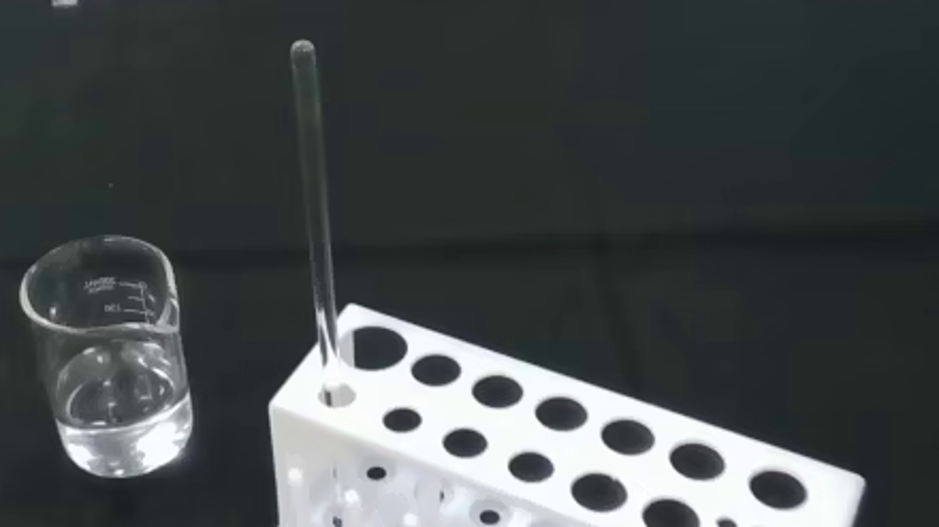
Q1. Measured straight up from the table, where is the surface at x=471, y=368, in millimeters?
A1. 89 mm

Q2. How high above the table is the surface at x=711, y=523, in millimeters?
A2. 86 mm

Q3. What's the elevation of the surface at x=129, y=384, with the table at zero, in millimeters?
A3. 58 mm

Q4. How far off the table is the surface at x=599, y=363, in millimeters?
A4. 0 mm

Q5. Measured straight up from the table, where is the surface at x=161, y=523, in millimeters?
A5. 0 mm

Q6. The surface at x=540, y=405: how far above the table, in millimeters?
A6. 86 mm

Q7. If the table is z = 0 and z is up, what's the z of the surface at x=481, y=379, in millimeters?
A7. 88 mm

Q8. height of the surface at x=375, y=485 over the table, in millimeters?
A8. 57 mm

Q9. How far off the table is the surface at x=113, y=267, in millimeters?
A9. 83 mm

